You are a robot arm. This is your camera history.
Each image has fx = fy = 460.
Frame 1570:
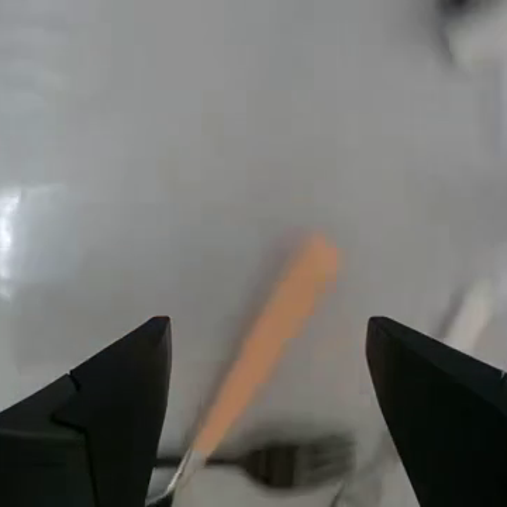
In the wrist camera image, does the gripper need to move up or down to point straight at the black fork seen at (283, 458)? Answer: down
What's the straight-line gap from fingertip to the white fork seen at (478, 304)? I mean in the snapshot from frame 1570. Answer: 0.239 m
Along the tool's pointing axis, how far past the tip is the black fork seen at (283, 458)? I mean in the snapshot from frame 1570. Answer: 0.104 m
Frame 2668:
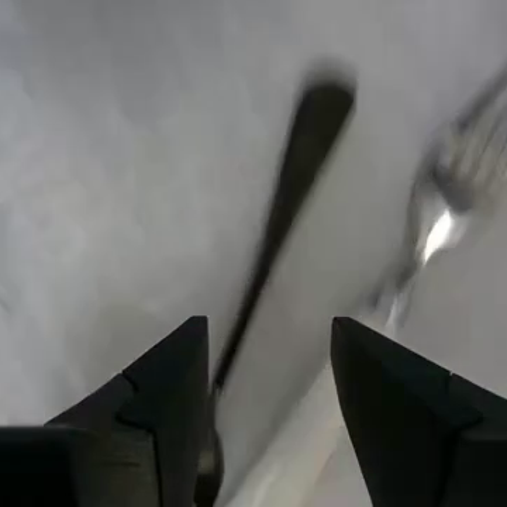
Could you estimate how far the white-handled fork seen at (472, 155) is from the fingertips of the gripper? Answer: 0.125 m
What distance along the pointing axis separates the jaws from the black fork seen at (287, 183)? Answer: 0.081 m
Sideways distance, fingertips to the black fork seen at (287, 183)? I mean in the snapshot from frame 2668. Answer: right 0.013 m
